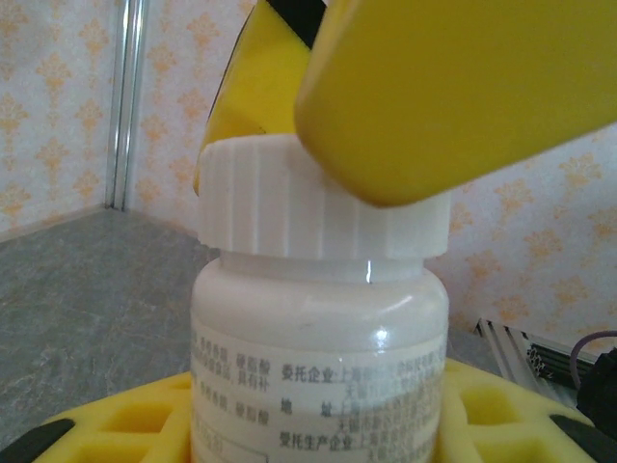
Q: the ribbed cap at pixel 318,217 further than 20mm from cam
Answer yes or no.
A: Yes.
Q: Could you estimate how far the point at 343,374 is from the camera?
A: 50mm or so.
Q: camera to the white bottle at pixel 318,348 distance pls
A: The camera is 49mm from the white bottle at pixel 318,348.
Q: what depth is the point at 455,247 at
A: The point at 455,247 sits about 640mm away.
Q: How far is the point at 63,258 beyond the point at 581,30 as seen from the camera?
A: The gap is 484mm.
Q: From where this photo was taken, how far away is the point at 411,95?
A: Depth: 36mm.
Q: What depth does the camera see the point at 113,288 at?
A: 480mm from the camera.
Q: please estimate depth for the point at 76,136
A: Somewhere near 637mm.
